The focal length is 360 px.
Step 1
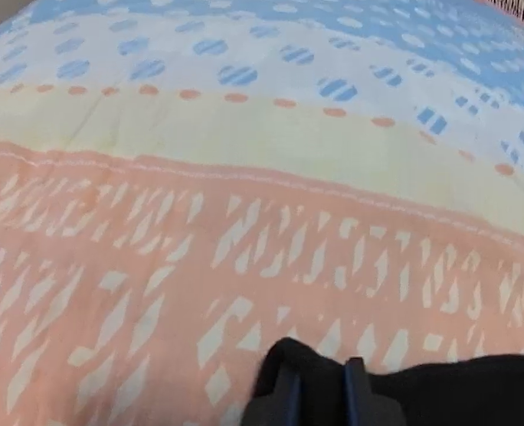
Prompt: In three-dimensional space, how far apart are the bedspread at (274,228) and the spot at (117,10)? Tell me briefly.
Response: Somewhere around 35.6 cm.

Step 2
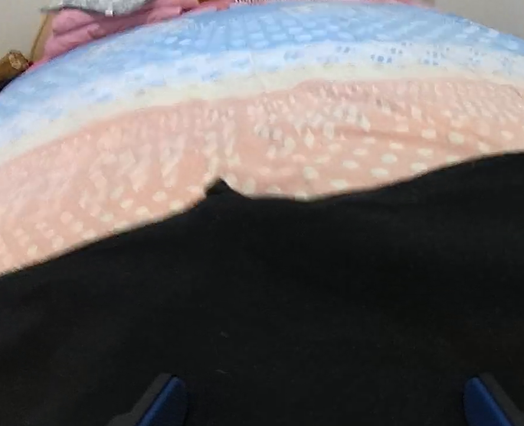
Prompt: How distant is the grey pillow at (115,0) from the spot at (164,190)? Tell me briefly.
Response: ~119.4 cm

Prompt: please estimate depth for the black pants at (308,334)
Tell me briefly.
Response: 11.7 cm.

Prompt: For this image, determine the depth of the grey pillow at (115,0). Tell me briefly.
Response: Close to 104.6 cm.

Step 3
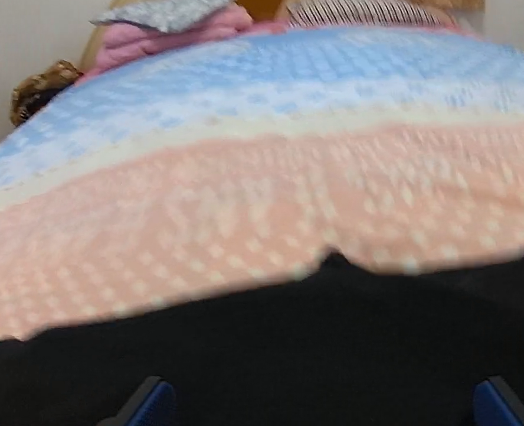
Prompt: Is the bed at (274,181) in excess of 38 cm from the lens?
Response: No.

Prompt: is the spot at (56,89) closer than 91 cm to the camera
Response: No.

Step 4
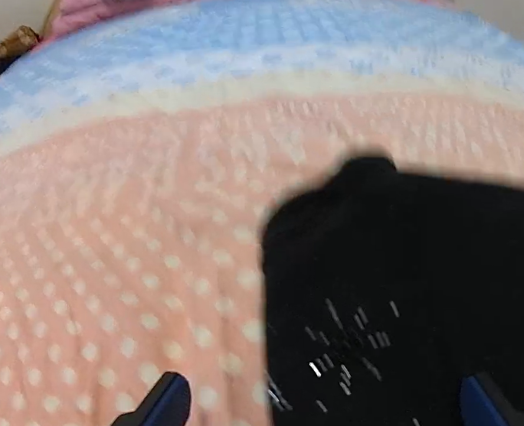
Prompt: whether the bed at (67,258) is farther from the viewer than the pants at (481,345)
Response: Yes.

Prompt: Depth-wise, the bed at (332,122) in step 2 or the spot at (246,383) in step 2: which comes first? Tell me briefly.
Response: The spot at (246,383) in step 2 sits closer.

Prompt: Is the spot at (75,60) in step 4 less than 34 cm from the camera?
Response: No.

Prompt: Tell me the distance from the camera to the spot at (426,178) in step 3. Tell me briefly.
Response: 25.4 cm.

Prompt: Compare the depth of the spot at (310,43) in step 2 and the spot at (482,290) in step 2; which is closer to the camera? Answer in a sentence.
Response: The spot at (482,290) in step 2 is closer to the camera.

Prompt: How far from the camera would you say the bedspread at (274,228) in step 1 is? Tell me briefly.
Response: 17.0 cm.

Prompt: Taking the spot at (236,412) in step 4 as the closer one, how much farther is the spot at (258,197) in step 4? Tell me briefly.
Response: Around 9.6 cm deeper.

